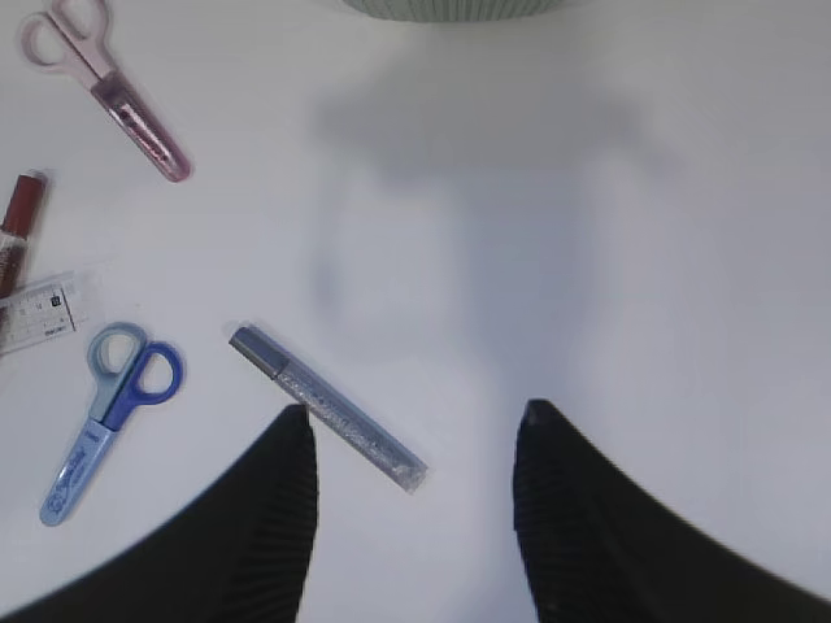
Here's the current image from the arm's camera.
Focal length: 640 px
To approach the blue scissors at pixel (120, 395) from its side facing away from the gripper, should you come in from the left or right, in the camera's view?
Left.
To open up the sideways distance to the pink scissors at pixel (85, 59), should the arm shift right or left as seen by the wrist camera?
Right.
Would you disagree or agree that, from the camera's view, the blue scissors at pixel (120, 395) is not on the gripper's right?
Agree.
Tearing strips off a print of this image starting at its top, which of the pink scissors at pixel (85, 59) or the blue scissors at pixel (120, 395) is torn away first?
The pink scissors.
